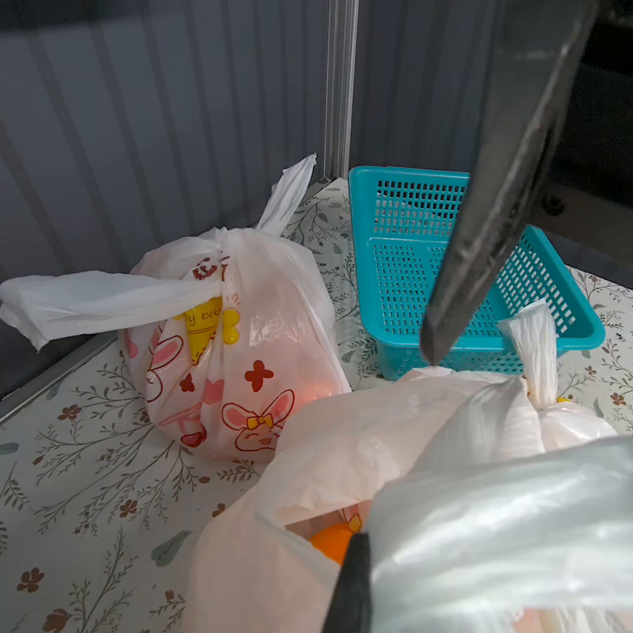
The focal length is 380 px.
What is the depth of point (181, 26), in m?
0.422
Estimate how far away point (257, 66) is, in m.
0.538
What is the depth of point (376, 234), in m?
0.640
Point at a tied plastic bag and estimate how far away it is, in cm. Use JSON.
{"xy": [223, 308], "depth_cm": 31.2}
